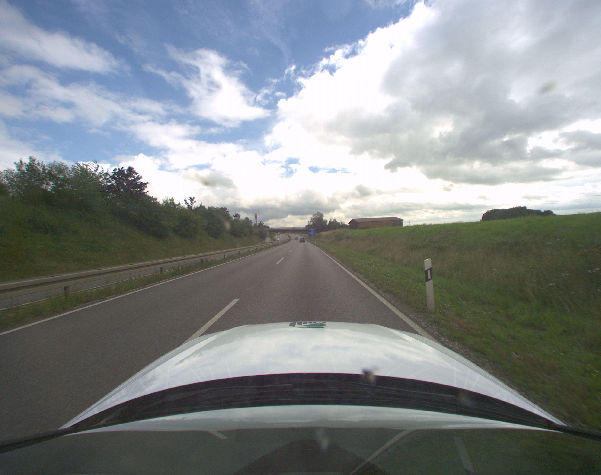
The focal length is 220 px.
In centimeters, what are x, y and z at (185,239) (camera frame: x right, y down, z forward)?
(-2197, 63, 4143)

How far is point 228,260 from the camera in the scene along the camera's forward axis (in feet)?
56.0

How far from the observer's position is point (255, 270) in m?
11.1

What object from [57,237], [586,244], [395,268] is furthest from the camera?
[57,237]

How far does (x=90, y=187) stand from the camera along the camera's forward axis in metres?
27.4

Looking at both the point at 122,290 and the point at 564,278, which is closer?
the point at 564,278

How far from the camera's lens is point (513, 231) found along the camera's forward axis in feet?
29.5

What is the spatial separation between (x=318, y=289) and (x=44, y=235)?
27330 millimetres

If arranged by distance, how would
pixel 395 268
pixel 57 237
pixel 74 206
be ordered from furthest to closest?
pixel 74 206 > pixel 57 237 > pixel 395 268

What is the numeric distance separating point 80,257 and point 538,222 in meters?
31.4

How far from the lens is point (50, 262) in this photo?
17878mm

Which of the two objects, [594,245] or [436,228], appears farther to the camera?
[436,228]

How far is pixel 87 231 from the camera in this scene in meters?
24.4

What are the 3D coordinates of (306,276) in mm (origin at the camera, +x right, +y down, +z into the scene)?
(76, 1568, 8942)

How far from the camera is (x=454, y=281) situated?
7710 mm

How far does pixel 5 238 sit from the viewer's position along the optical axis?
55.6ft

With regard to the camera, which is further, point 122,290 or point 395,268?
point 395,268

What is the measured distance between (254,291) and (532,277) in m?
7.39

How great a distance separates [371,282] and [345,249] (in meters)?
20.7

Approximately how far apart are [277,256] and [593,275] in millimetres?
17066

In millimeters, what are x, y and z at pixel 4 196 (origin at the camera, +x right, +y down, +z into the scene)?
(-30154, -3987, 22629)

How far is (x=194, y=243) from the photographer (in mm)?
43548

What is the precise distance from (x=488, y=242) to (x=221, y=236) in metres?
61.6
